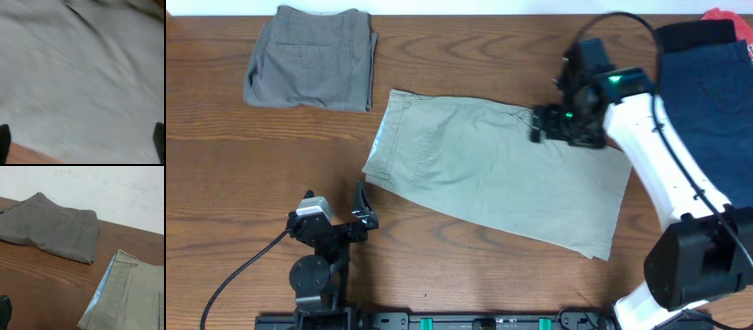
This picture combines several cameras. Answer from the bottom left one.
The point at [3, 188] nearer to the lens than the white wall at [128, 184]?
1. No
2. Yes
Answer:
1. No
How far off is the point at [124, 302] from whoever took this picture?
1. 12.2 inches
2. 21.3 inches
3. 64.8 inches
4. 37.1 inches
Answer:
1. 12.2 inches
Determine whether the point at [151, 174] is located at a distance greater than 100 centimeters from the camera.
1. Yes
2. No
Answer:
2. No
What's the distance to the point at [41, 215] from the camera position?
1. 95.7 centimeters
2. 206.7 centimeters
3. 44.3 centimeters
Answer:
3. 44.3 centimeters
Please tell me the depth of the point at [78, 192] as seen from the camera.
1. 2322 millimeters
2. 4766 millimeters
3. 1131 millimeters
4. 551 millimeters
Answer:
4. 551 millimeters
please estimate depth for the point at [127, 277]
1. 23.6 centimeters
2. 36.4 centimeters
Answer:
2. 36.4 centimeters
